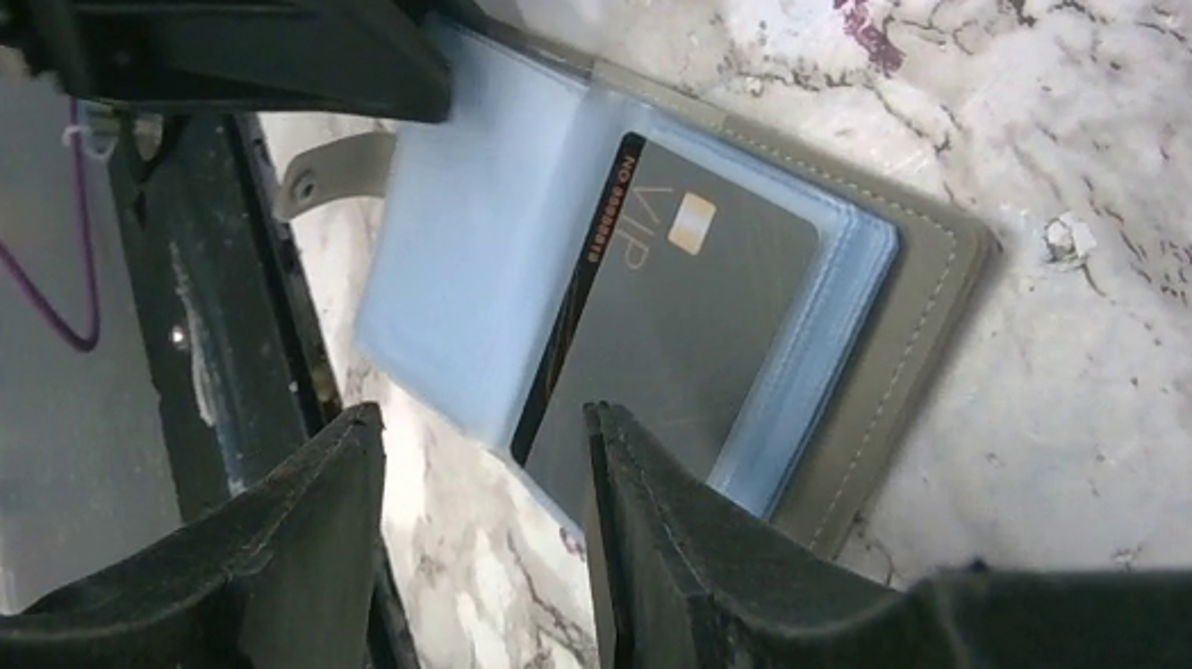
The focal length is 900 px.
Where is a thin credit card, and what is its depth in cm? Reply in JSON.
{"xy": [688, 278], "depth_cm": 18.5}
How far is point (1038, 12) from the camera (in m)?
0.142
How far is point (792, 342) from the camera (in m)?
0.167
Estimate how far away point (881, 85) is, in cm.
16.1
